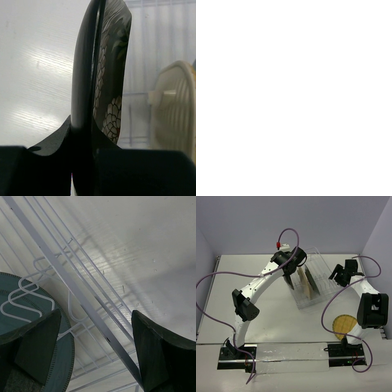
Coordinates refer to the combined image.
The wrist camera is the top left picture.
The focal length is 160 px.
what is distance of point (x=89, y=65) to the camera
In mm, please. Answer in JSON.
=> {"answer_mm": 91}
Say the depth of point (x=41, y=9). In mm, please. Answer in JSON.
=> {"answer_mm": 350}
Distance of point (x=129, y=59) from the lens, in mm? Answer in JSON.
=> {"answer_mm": 356}
